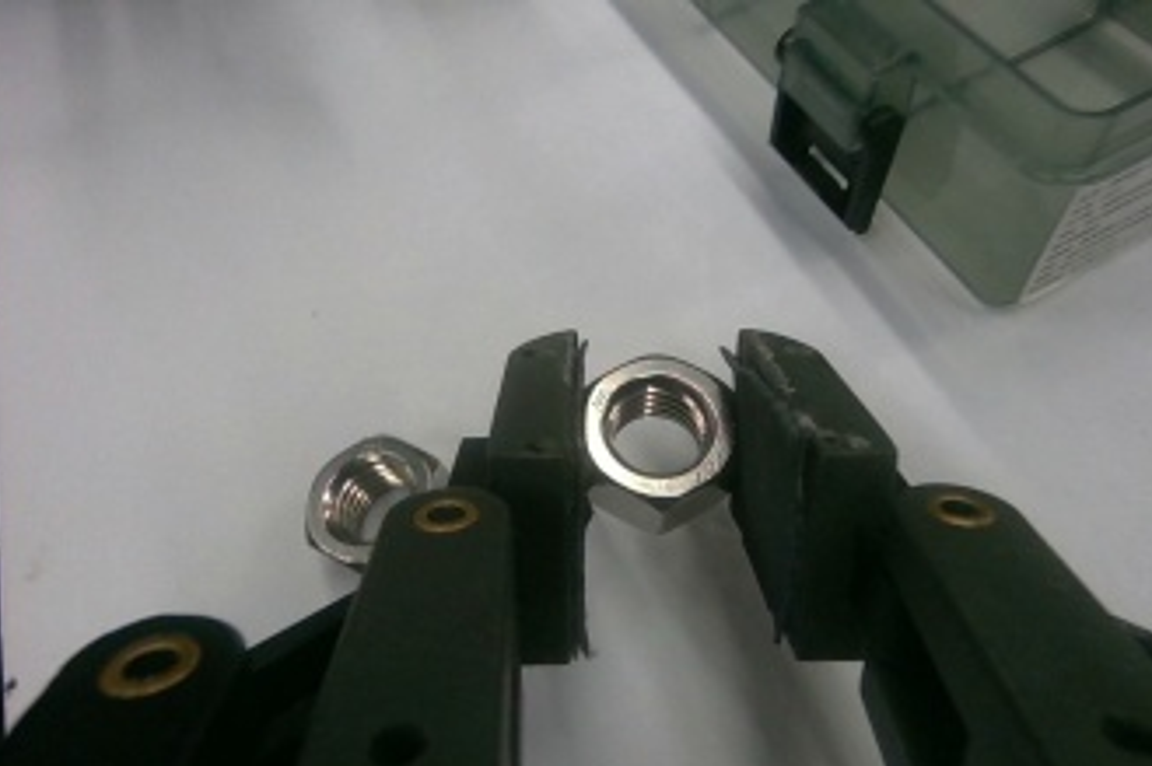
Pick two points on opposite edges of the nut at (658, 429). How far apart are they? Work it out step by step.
Physical span ≈ 2.3 cm
Edge pixels: (658, 358), (658, 533)
Apparent span = 533 − 358 = 175 px
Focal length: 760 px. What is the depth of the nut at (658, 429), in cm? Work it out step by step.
Depth = focal length × physical span / apparent span = 760 × 2.3 / 175 = 10.0 cm
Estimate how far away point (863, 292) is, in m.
0.13
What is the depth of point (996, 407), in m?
0.12
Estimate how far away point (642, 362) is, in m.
0.10
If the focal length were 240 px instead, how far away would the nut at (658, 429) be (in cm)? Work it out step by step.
Depth = focal length × physical span / apparent span = 240 × 2.3 / 175 = 3.2 cm
